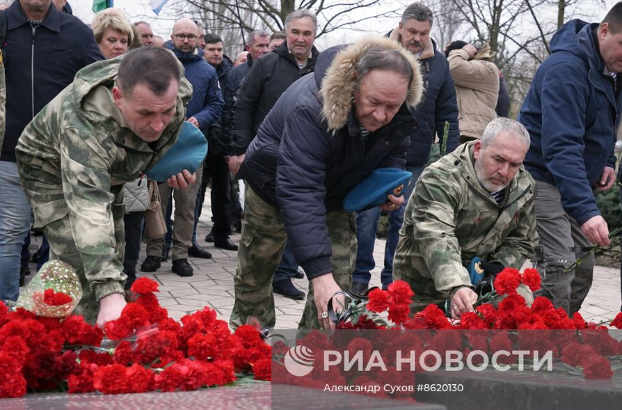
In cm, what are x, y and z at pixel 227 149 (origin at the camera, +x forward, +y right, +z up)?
(870, -86, 57)

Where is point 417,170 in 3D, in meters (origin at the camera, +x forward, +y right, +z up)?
(7.29, 0.90, 0.30)

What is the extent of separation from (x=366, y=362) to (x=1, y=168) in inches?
109

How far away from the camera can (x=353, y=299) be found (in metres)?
3.60

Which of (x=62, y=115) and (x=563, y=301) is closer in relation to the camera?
(x=62, y=115)

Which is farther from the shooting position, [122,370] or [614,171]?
[614,171]

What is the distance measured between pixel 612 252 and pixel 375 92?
27.6 ft

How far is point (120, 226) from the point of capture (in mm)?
4147

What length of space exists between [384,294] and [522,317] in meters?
0.59

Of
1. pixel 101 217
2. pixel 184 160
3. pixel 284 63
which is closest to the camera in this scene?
pixel 101 217

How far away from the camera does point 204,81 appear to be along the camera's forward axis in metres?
8.00

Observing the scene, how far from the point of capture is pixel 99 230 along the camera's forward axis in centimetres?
329

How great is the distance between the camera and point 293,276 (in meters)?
7.30

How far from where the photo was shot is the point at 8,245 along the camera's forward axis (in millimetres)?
4748

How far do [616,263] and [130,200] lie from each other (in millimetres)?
7283

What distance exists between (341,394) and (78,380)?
0.87 metres

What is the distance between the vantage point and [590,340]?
12.0 feet

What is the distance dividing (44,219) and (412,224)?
1845 mm

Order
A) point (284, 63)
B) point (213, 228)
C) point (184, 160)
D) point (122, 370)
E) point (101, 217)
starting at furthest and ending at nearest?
point (213, 228) → point (284, 63) → point (184, 160) → point (101, 217) → point (122, 370)

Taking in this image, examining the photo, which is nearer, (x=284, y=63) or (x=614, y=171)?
(x=614, y=171)

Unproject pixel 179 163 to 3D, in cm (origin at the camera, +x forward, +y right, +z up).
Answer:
(424, -66, 21)

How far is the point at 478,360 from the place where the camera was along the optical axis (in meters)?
3.53

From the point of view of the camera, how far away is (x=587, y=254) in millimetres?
4706
